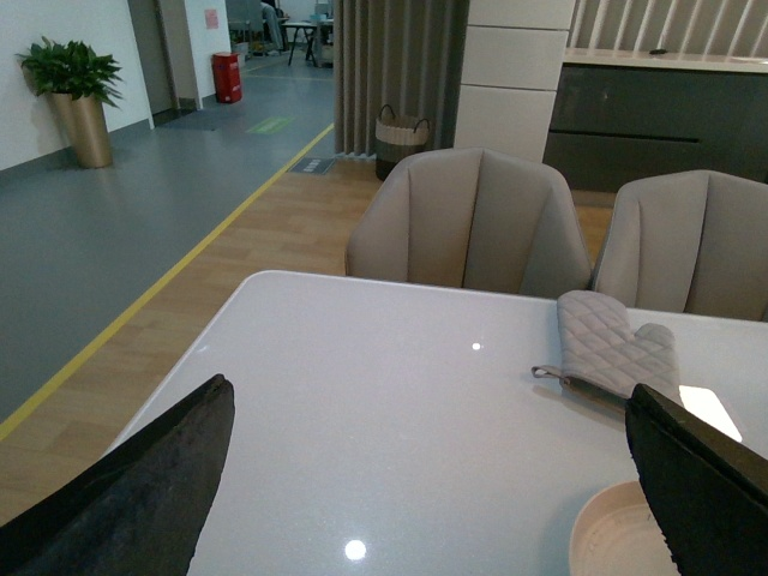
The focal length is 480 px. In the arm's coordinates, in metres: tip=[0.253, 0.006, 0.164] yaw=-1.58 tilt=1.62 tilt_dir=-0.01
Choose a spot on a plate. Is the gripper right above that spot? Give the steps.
Plate: at (617, 539)
Going straight down, the gripper lands: below the image
Error right in the image ~ 0.212 m
Error up in the image ~ 0.198 m
Image right, in the arm's axes = (cos(yaw), sin(yaw)) = (cos(-1.58), sin(-1.58)) = (-0.009, -1.000)
Image up, in the arm's axes = (-sin(yaw), cos(yaw)) = (1.000, -0.009)
Move = error right * image right + error up * image up = 0.212 * (-0.009, -1.000) + 0.198 * (1.000, -0.009) = (0.196, -0.214) m
New position = tip + move = (0.253, 0.006) + (0.196, -0.214) = (0.449, -0.208) m
Distance to move = sqrt(0.196**2 + (-0.214)**2) = 0.290 m
Lined up (within 0.02 m)? 0.290 >= 0.02, so no
